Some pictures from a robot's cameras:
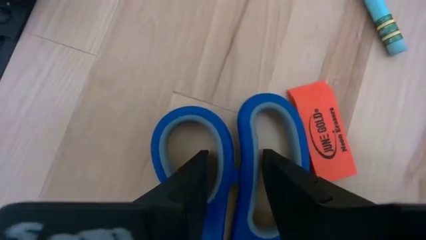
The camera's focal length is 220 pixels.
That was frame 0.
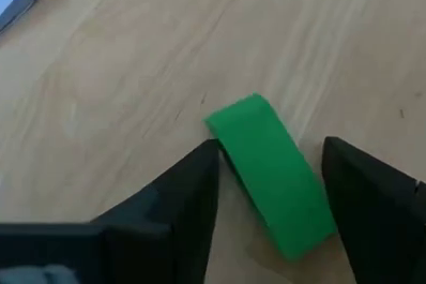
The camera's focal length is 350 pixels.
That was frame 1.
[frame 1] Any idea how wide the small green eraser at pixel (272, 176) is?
approximately 2.1 centimetres
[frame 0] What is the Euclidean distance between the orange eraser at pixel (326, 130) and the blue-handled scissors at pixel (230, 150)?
approximately 5.0 centimetres
